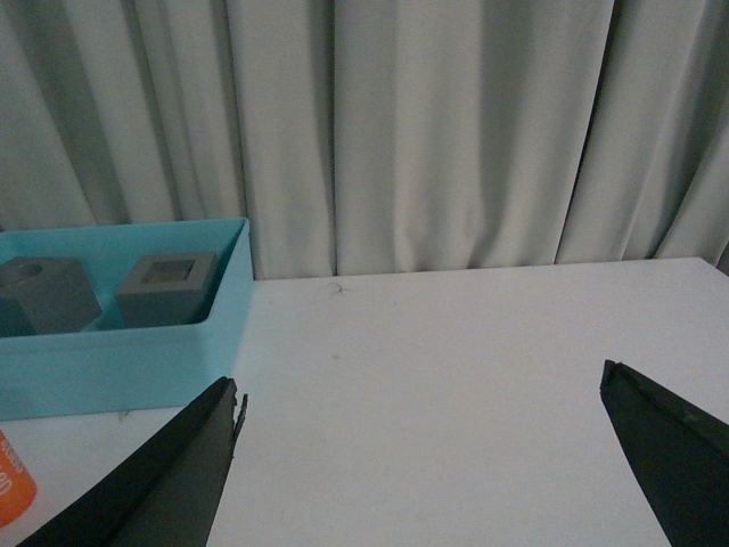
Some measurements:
When listing objects in order starting from the image's right edge, does the square-recess cube at <165, 290> come before or after the gripper?
a) after
b) before
a

Sliding the square-recess cube at <165, 290> straight sideways in the image until it meets the orange cylinder at <18, 489>, which direction would it travel: left or right?
a) left
b) right
a

